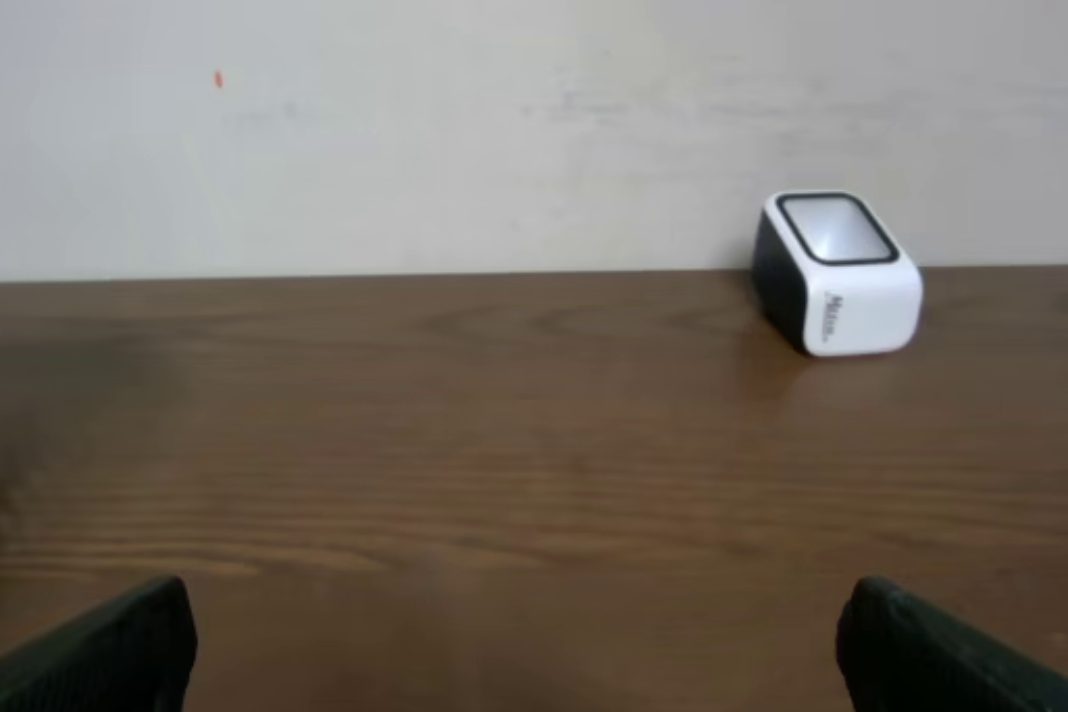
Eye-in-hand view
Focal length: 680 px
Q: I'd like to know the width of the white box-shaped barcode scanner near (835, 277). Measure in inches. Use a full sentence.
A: Side to side, the width of the white box-shaped barcode scanner near (835, 277) is about 4.6 inches.
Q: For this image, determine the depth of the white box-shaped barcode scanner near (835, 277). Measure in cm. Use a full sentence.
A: Along the camera's viewing axis, the white box-shaped barcode scanner near (835, 277) is 45.1 centimeters out.
